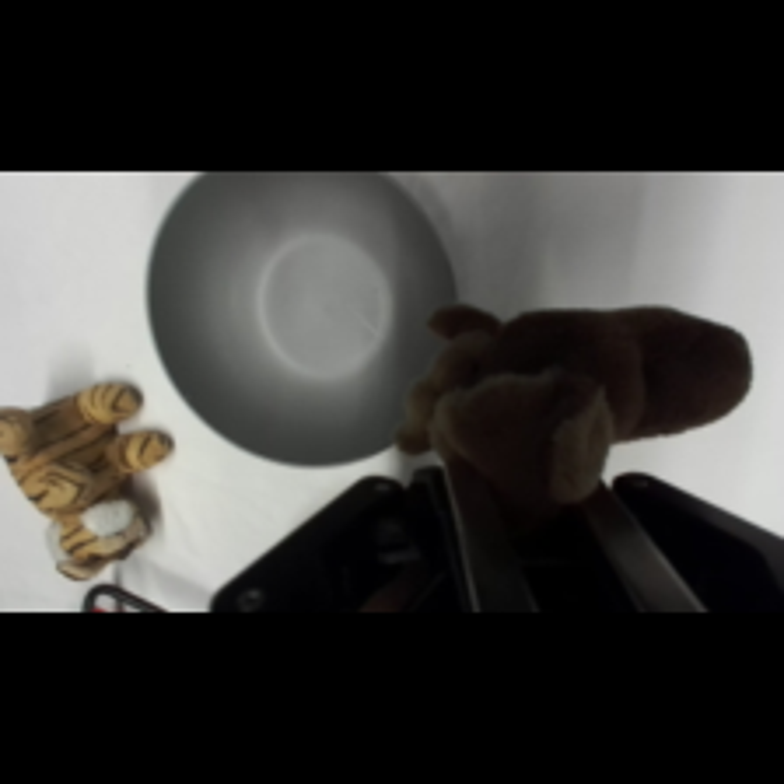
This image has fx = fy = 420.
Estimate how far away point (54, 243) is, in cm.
29.8
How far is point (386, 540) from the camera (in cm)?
10.7
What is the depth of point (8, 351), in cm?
32.4
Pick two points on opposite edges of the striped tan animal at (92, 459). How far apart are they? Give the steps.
Actual span ≈ 12.3 cm
Endpoints: (63, 397), (136, 548)
Apparent span = √((136 - 63)² + (548 - 397)²) = 168 px
